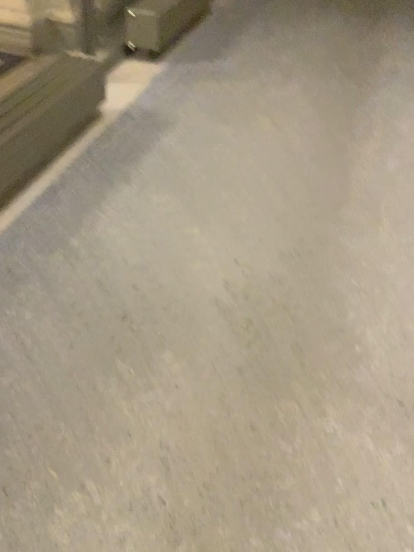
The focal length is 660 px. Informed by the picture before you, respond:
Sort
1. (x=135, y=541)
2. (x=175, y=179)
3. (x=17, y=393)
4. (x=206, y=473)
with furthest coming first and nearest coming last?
(x=175, y=179) → (x=17, y=393) → (x=206, y=473) → (x=135, y=541)

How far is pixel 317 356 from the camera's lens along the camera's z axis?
6.91 ft

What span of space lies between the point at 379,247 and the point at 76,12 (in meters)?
2.47

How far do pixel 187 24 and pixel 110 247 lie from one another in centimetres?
248

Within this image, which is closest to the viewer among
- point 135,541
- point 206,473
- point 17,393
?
point 135,541

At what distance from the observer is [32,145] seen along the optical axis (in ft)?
8.37

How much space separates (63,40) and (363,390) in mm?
2999

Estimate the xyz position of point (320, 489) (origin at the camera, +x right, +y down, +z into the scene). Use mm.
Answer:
(290, 542, 1710)

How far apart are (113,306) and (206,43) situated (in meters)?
2.84

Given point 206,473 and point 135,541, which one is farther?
point 206,473

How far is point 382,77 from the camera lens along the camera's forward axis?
169 inches

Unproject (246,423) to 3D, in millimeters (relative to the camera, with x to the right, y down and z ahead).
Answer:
(110, 413, 1865)

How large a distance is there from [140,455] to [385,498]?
0.63m

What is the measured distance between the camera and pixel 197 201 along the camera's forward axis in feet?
9.23

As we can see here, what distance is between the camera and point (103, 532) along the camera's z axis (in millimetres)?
1571

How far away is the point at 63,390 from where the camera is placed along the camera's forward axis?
6.27ft

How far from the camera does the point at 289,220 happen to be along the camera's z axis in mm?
2751

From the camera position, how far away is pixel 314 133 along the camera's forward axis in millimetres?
3479

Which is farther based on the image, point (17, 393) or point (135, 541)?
point (17, 393)

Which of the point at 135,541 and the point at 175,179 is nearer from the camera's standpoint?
the point at 135,541

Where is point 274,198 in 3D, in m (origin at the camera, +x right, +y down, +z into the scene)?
(0.30, -0.34, 2.88)

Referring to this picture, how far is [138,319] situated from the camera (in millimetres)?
2181

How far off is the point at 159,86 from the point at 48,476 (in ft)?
8.76
